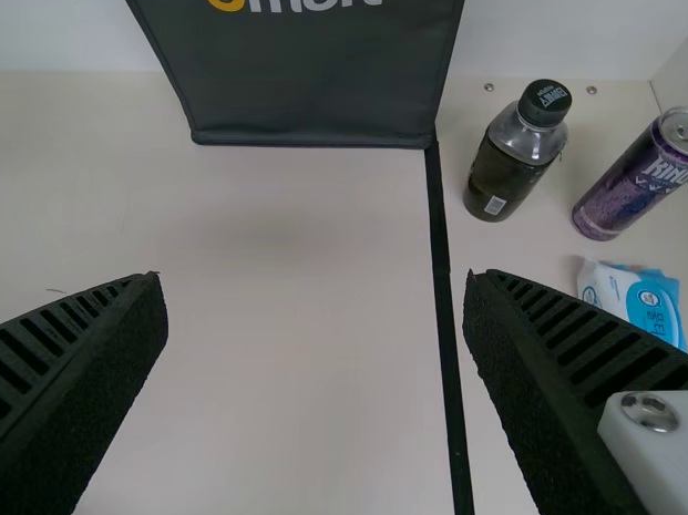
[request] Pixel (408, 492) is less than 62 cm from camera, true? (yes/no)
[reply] yes
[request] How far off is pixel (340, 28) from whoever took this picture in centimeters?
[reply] about 40.3 cm
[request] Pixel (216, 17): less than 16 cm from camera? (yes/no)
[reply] no
